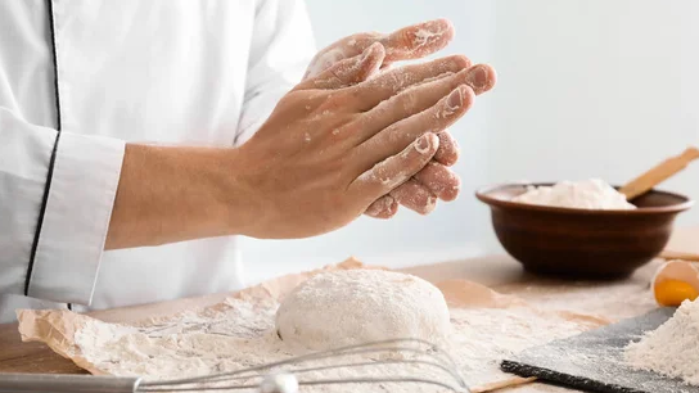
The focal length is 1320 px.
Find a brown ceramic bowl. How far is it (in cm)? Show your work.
Location: (582, 233)
Opposite edges: (495, 230), (670, 233)
Span in pixels = sqrt((670 - 495)^2 + (233 - 230)^2) = 175 px
Real span: about 15.4 cm
Depth = focal length * real span / span in pixels = 1320 * 15.4 / 175 = 116.2 cm
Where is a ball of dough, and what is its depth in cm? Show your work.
Location: (361, 310)
Opposite edges: (276, 315), (446, 305)
Span in pixels = sqrt((446 - 276)^2 + (315 - 305)^2) = 170 px
Real span: about 12.2 cm
Depth = focal length * real span / span in pixels = 1320 * 12.2 / 170 = 94.7 cm
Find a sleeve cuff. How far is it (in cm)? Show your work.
Location: (76, 218)
Opposite edges: (57, 301), (95, 136)
Span in pixels = sqrt((95 - 57)^2 + (301 - 136)^2) = 169 px
Real span: about 12.0 cm
Depth = focal length * real span / span in pixels = 1320 * 12.0 / 169 = 93.7 cm
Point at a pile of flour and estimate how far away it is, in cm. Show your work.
Location: (576, 195)
Opposite edges: (514, 198), (634, 206)
Span in pixels = sqrt((634 - 514)^2 + (206 - 198)^2) = 120 px
Real span: about 10.8 cm
Depth = focal length * real span / span in pixels = 1320 * 10.8 / 120 = 118.8 cm
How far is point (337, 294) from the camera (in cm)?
95.0
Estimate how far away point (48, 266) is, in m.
0.938
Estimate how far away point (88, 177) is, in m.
0.930
